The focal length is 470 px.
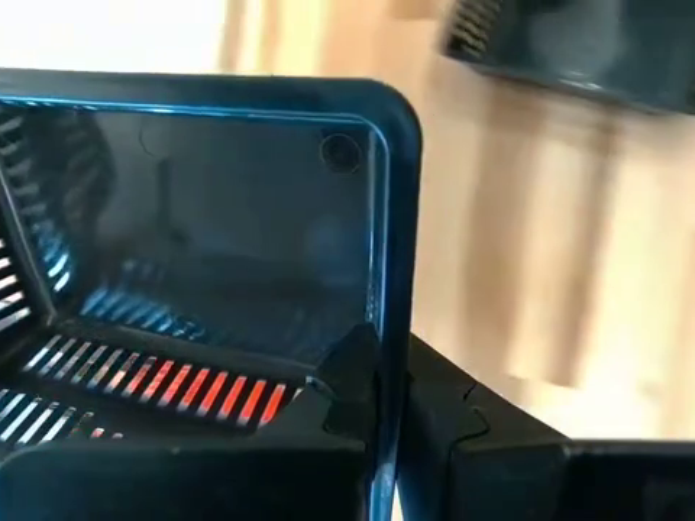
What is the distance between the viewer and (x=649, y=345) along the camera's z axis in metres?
0.298

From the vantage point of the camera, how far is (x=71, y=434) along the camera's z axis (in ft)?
0.515

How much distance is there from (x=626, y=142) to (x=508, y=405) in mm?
303

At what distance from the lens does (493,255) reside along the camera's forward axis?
0.332 metres

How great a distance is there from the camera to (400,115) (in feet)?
0.250

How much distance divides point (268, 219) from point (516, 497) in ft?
0.434

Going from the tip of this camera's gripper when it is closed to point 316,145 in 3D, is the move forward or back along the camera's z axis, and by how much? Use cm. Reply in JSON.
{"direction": "forward", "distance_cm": 3.7}

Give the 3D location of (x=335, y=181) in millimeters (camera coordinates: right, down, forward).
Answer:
(-4, -25, 150)

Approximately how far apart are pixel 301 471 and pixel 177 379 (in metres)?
0.156

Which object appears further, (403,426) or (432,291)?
(432,291)

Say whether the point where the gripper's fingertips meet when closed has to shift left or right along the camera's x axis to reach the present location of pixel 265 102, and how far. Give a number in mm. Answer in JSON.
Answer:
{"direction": "left", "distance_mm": 23}

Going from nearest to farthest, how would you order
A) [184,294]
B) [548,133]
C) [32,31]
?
[184,294], [548,133], [32,31]

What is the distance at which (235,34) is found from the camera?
40.9 centimetres

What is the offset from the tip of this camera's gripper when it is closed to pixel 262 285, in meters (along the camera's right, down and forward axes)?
(-0.040, -0.011, 0.063)

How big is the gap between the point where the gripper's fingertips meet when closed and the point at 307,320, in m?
0.066

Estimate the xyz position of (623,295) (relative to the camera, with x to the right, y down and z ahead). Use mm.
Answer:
(179, 23, 304)

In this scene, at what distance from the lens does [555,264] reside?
318 mm

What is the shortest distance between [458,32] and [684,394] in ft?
0.879

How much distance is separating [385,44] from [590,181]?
182 mm

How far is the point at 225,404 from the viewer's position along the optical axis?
0.545 ft

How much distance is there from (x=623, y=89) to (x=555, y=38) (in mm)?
58

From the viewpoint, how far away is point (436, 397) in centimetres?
7.0

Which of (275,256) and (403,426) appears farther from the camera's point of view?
(275,256)

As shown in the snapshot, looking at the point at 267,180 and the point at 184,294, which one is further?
the point at 184,294

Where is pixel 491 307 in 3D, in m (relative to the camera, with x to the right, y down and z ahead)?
(0.102, 0.033, 0.331)

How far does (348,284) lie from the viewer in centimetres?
16.2

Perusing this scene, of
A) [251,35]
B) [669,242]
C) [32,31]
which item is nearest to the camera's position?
[669,242]
